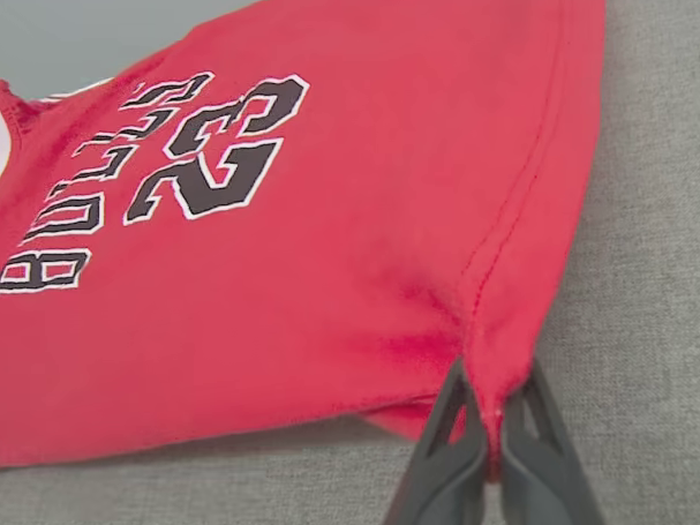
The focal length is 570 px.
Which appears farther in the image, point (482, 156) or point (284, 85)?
point (284, 85)

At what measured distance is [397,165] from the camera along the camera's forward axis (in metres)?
0.200

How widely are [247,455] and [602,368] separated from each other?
126 mm

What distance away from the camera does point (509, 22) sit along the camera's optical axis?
8.66 inches

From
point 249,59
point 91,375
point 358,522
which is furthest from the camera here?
point 249,59

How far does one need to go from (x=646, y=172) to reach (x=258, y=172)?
0.483 feet

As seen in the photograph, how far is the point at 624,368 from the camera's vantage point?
0.158 metres

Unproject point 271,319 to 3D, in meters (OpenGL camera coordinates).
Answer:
(-0.024, -0.018, -0.190)

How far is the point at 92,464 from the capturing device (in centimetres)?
24.7

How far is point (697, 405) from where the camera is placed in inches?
5.53

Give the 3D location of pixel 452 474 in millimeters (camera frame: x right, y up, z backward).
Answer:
(14, -29, -75)

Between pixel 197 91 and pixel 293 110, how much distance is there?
0.244 ft

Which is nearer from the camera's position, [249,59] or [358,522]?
[358,522]

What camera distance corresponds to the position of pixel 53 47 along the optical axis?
0.769 meters

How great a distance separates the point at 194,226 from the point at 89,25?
0.596 metres

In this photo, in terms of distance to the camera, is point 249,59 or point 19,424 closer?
point 19,424

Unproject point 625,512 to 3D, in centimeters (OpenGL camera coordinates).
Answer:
(7.1, -6.6, -13.4)

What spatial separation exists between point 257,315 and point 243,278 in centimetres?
1.8

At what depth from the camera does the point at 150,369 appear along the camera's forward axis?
205mm

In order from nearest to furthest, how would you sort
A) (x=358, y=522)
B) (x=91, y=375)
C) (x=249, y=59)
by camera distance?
(x=358, y=522)
(x=91, y=375)
(x=249, y=59)

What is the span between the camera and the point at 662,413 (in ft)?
0.474

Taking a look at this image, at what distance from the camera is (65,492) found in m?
0.248
